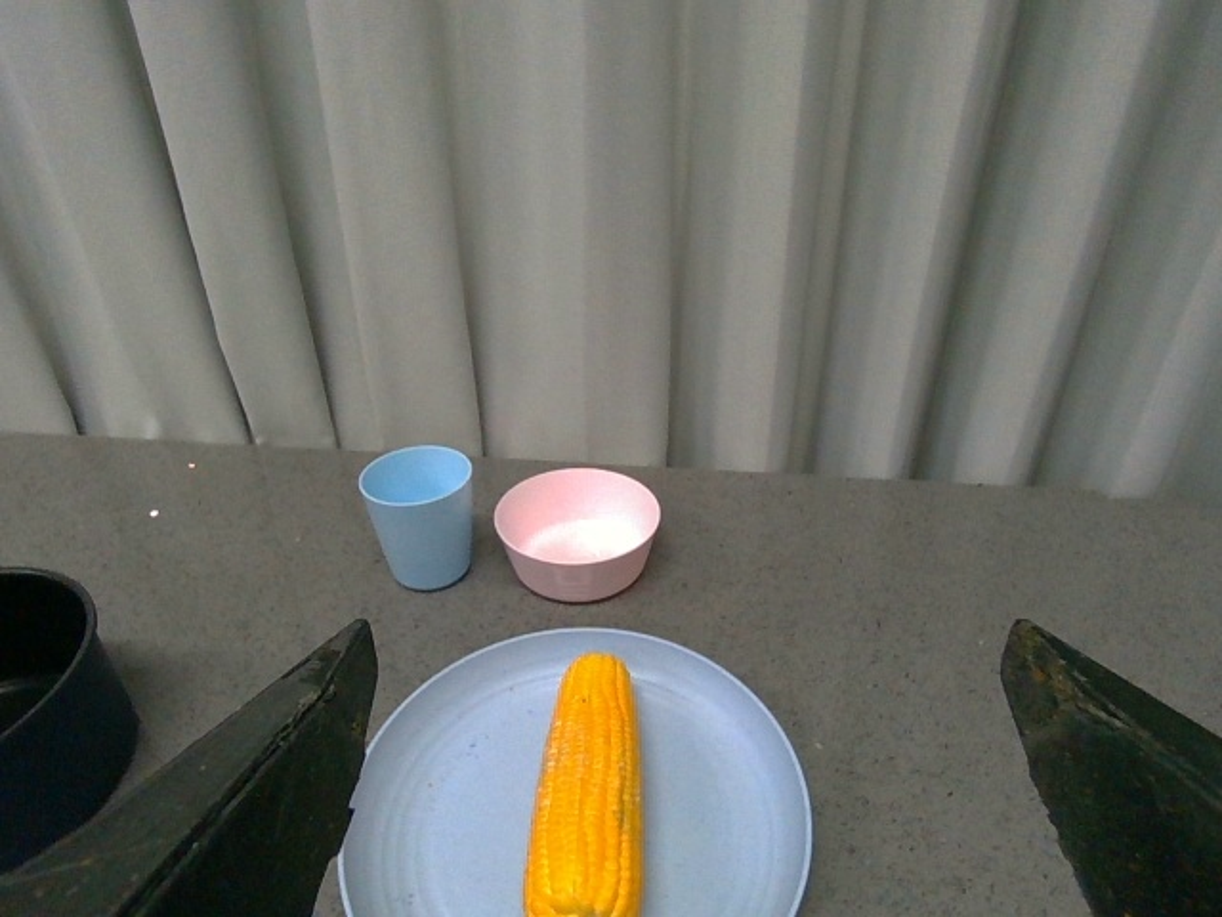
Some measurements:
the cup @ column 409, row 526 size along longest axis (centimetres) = 10
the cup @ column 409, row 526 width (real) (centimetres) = 7
